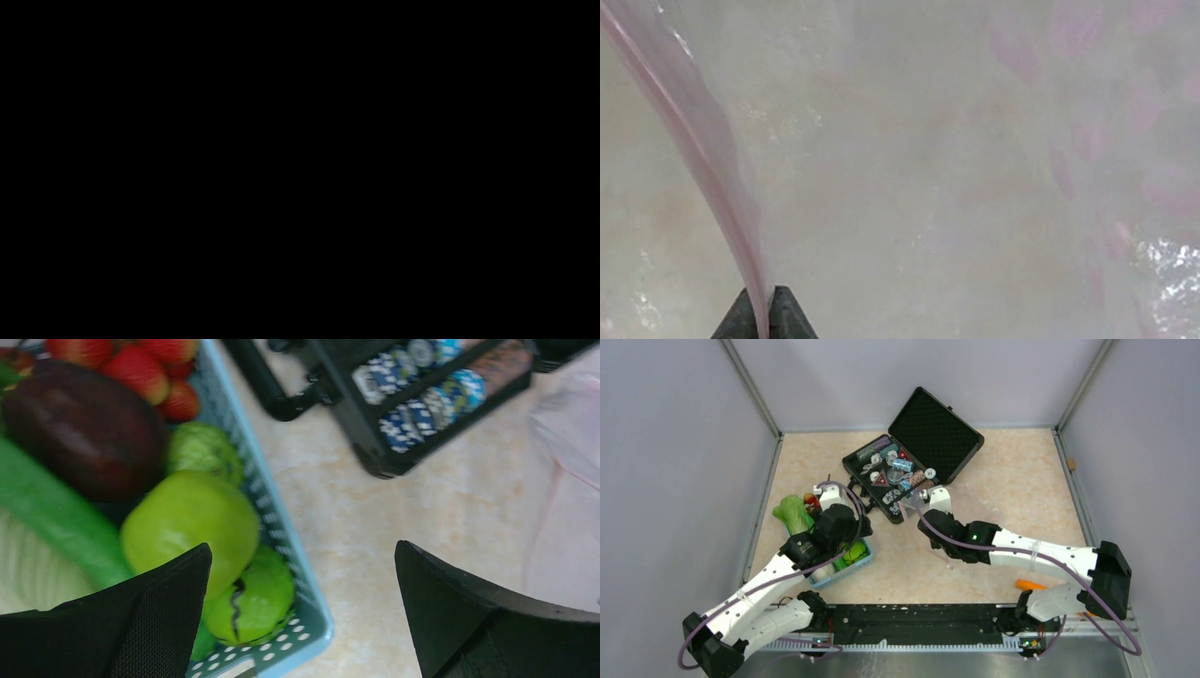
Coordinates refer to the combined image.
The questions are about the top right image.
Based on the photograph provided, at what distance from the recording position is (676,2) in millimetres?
280

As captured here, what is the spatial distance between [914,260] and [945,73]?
0.291ft

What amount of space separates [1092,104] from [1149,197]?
5.2cm

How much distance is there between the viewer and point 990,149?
12.12 inches

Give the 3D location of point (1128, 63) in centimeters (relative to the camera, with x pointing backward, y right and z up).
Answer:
(-32.5, 10.5, 5.0)

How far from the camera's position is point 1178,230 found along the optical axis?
326 millimetres

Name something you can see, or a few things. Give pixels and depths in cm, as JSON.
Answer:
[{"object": "bag", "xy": [1069, 149], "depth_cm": 31.6}]

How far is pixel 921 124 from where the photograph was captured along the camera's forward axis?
30.1 cm

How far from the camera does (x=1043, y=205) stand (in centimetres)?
31.2

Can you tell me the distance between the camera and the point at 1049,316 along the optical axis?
30.9 cm

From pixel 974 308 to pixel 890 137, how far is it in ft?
0.291

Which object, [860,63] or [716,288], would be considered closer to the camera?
[716,288]

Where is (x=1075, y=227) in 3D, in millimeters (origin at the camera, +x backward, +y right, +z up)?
(-315, 80, -28)

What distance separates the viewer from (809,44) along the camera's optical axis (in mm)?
292

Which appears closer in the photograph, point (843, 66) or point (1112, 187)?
point (843, 66)

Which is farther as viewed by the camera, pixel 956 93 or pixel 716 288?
pixel 956 93

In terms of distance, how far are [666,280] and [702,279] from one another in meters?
0.017

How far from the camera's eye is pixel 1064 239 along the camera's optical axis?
1.026 ft
